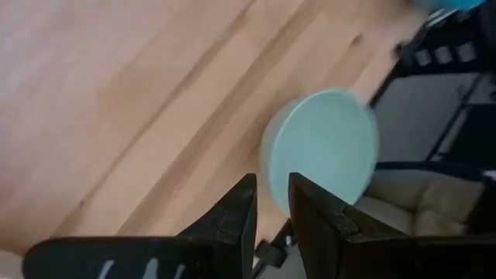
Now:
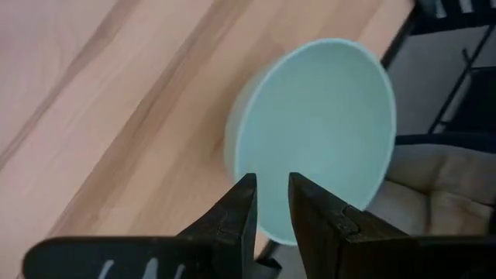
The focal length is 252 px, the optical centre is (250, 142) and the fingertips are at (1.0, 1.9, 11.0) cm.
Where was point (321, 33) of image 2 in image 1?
[326, 81]
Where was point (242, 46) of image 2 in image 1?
[274, 86]
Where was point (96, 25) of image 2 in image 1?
[188, 70]
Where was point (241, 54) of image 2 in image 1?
[273, 91]
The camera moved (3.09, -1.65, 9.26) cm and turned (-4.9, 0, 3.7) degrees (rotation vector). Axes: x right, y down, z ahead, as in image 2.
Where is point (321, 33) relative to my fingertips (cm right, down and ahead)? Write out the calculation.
Same point in image 1: (326, 81)
Lens distortion: small, but the point shifts too little to triangulate reliably
Estimated depth: about 25.7 cm
Right of the camera = (x - centre x) * depth / focal length = (321 - 250) * 25.7 / 252 = 7.2 cm
Down from the camera = (y - centre y) * depth / focal length = (33 - 142) * 25.7 / 252 = -11.1 cm
Offset = (right, down, depth) - fingertips = (7.2, -11.1, 25.7) - (1.0, 1.9, 11.0) = (6.2, -13.0, 14.7) cm
Between the fingers? no
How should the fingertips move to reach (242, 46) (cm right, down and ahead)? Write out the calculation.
Same point in image 1: (274, 86)
Lens distortion: small
Without the rotation = (274, 86) rotated by (4.9, 0, -3.7) degrees = (270, 61)
Disparity in x = 270 - 242 = 28 px
Pixels from centre = 270 - 250 = 20 px
Depth = (focal length * move right - pixels from centre * move ahead) / disparity = (252 * 3.09 - 20 * 9.26) / 28 = (778.68 - 185.2) / 28 = 593.48 / 28 = 21.2 cm
Right of the camera = (x - centre x) * depth / focal length = (242 - 250) * 21.2 / 252 = -0.7 cm
Down from the camera = (y - centre y) * depth / focal length = (46 - 142) * 21.2 / 252 = -8.1 cm
Offset = (right, down, depth) - fingertips = (-0.7, -8.1, 21.2) - (1.0, 1.9, 11.0) = (-1.7, -10.0, 10.2) cm
Between the fingers? no
